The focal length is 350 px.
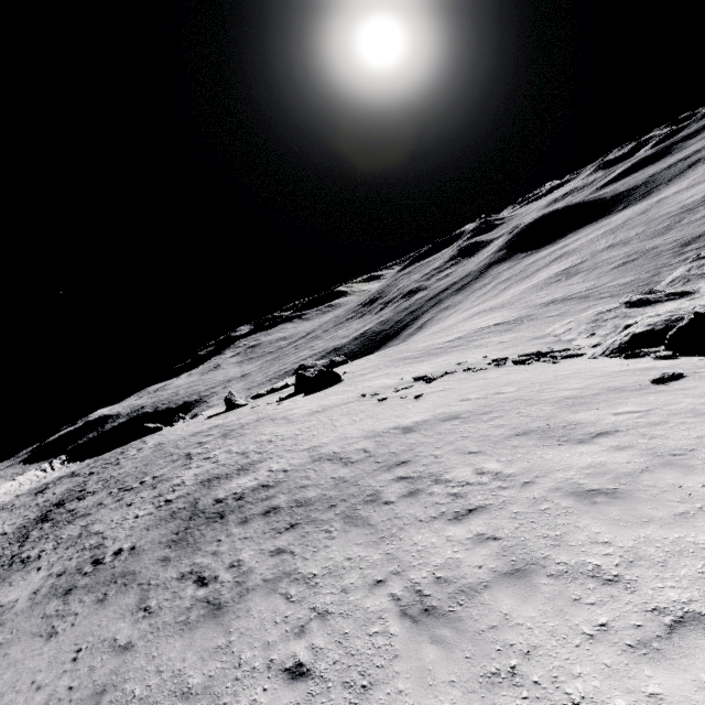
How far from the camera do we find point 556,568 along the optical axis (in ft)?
19.0

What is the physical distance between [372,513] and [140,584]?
8438 mm

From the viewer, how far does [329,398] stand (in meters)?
31.6

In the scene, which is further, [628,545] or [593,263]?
[593,263]

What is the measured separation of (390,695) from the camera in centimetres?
499

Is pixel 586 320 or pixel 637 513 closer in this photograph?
pixel 637 513

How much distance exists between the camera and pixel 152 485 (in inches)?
923

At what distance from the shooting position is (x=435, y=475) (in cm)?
1047

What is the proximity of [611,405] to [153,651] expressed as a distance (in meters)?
14.0

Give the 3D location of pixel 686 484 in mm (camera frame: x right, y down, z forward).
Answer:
(6120, 2410, 6453)

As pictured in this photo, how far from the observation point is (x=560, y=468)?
8.45 m

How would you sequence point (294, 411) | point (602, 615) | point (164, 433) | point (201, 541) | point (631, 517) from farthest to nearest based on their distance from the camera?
1. point (164, 433)
2. point (294, 411)
3. point (201, 541)
4. point (631, 517)
5. point (602, 615)

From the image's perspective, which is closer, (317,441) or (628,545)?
(628,545)

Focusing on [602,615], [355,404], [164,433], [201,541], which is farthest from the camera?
[164,433]

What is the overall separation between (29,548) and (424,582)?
2924cm

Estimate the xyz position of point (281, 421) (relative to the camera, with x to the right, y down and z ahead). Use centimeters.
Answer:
(-533, 516, 2642)

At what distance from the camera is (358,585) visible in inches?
291

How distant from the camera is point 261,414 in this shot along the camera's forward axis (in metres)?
32.7

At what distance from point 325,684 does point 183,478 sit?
1914 cm

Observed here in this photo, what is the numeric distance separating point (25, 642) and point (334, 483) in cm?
1107

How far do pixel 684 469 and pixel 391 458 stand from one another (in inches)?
315

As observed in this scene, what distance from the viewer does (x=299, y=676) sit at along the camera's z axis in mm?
5938

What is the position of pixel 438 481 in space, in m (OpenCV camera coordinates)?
(2.46, 3.68, 10.03)
